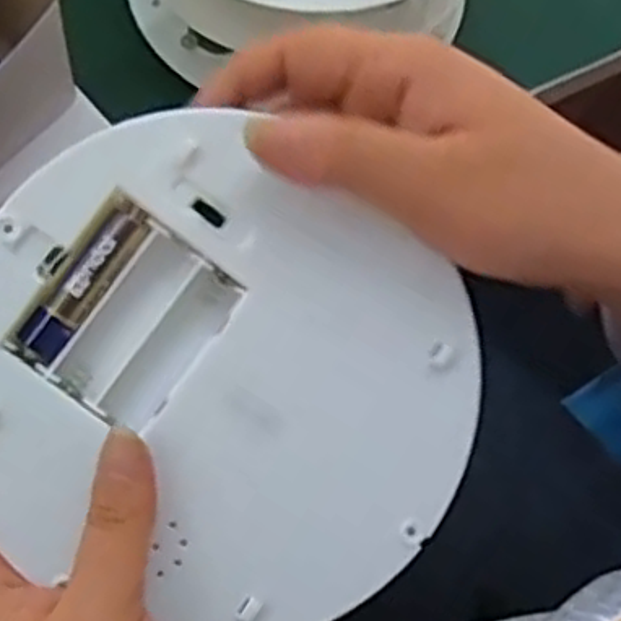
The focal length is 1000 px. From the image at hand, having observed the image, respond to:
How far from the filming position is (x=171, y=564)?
11.19 inches

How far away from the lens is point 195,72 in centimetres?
45.0

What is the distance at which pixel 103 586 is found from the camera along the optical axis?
0.260m

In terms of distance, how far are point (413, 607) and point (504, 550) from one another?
0.061 m

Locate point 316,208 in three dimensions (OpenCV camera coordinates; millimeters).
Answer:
(1, -29, 293)

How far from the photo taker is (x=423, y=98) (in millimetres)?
286

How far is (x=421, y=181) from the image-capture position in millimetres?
277

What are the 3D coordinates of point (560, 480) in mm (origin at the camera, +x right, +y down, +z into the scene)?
(137, 95, 560)

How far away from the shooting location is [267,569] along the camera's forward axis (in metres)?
0.290

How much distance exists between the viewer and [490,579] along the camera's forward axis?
53.9 cm

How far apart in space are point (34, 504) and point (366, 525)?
0.097 m

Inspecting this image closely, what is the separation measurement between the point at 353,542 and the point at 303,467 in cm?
2.7

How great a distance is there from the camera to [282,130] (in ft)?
0.894

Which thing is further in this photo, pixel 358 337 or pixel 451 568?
pixel 451 568

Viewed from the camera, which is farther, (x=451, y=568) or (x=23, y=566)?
(x=451, y=568)

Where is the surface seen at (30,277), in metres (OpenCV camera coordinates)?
(-0.079, -0.009, 0.279)

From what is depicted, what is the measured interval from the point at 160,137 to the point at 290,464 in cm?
10.0

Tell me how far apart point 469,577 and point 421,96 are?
0.327m

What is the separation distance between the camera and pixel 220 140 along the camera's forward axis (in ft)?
0.944

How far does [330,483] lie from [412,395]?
35 mm
